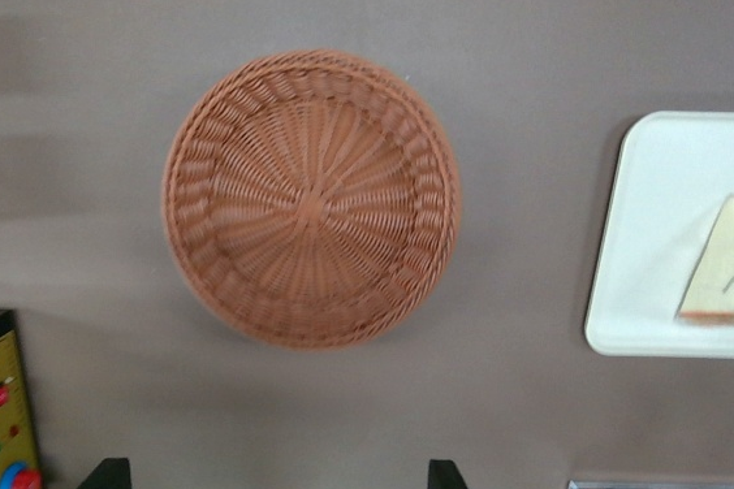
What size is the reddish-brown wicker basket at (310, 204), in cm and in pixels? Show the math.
True size ≈ 28.9 cm
Edge pixels: (163, 199), (460, 199)
Size in pixels = 460 - 163 = 297 px
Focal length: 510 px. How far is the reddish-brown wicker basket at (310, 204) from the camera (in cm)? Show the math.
Distance from the camera = focal length * true size / size in pixels = 510 * 28.9 / 297 = 49.6 cm
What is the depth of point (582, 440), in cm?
63.9
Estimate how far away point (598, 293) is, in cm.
57.2
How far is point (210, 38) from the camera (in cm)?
49.8
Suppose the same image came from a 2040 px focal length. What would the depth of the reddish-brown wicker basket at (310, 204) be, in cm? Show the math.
Distance from the camera = focal length * true size / size in pixels = 2040 * 28.9 / 297 = 198.5 cm
